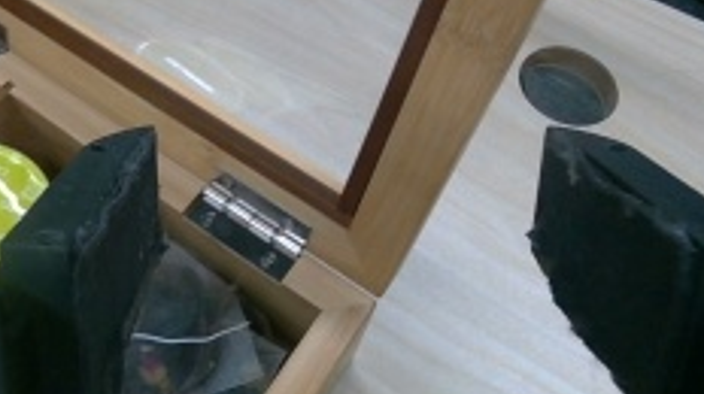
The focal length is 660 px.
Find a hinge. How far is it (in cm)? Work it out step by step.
Location: (235, 213)
Edge pixels: (203, 191), (297, 257)
Apparent size = sqrt((297 - 203)^2 + (257 - 191)^2) = 115 px
Actual size ≈ 3.7 cm
Distance = focal length * actual size / apparent size = 660 * 3.7 / 115 = 21.2 cm
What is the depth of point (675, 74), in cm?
34.1
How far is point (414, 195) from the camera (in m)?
0.18
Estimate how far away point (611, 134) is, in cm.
32.1
